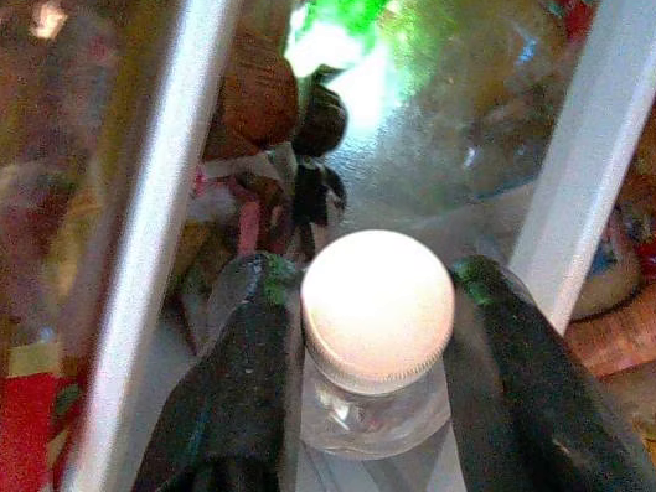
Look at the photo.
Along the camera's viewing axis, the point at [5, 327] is 13.1 cm out.
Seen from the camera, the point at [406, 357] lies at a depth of 8.5 cm.
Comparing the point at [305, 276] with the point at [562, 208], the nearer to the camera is the point at [305, 276].
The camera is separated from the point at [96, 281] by 14.7 cm.
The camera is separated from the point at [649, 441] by 33.2 cm.
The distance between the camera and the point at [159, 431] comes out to 6.4 cm.
